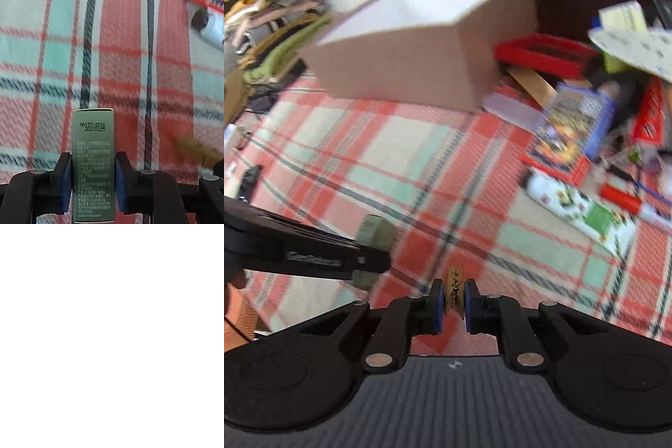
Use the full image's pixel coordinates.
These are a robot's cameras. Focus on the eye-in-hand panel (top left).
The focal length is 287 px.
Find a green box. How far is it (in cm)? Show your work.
Position in the image: (94, 161)
Opposite edges: (93, 108), (93, 222)
Apparent span = 222 - 108 = 114 px
Physical span: about 5.9 cm
Distance from the camera = focal length * physical span / apparent span = 287 * 5.9 / 114 = 14.9 cm
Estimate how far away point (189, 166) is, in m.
0.228
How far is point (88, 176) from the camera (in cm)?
13.9
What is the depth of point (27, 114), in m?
0.210
